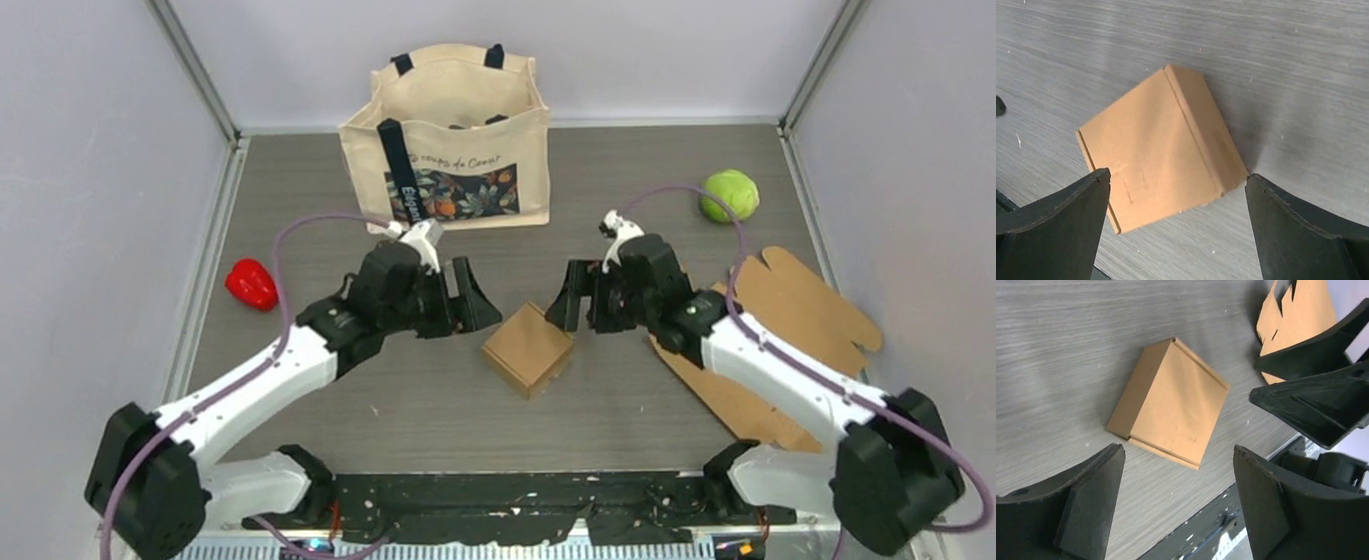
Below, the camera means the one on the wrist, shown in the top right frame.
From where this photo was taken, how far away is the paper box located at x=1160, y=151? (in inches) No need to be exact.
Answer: Around 8 in.
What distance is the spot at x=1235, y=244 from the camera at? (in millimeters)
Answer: Depth: 253 mm.
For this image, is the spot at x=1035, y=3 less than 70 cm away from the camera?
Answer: yep
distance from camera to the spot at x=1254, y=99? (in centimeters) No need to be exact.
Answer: About 23 cm from the camera.
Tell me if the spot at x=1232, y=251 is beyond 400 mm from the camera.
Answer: nope
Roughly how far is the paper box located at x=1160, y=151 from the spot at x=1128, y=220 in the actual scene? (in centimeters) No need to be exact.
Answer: My estimate is 7 cm.
